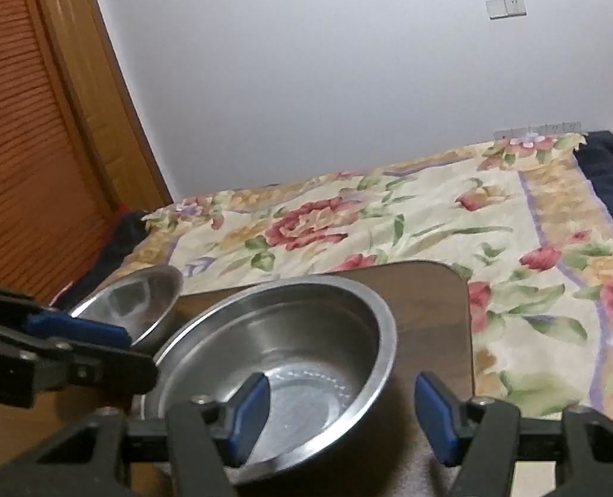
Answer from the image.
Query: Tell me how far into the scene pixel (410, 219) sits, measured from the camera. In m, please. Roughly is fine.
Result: Looks like 1.0m.
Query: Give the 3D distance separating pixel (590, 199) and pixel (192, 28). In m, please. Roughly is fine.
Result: I'd say 2.0m.
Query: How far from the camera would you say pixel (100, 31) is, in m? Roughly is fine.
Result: Maybe 2.0m.
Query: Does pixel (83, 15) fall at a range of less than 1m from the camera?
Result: no
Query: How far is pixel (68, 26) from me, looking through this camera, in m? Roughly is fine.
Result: 1.8m from the camera.
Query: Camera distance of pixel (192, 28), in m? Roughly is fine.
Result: It's about 2.0m away.
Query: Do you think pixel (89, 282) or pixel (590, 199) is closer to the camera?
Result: Pixel (590, 199) is in front.
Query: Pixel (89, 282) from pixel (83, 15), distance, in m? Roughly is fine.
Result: My estimate is 1.6m.
